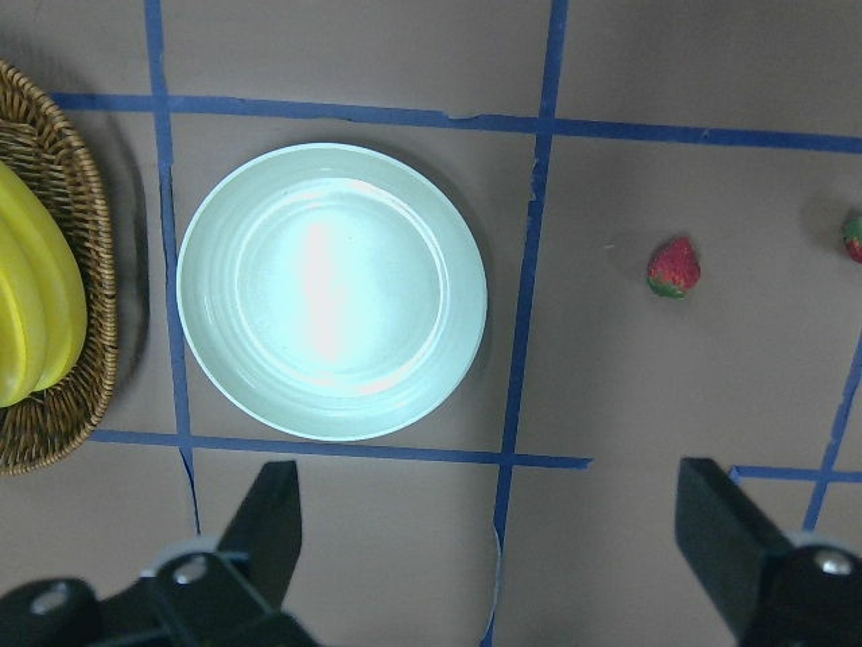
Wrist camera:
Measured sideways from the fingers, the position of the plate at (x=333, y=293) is 8.9 cm left.
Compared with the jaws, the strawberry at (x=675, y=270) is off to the right.
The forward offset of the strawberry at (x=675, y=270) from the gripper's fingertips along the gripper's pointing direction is 24.6 cm.
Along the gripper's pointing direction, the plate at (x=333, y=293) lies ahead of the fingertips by 26.2 cm.
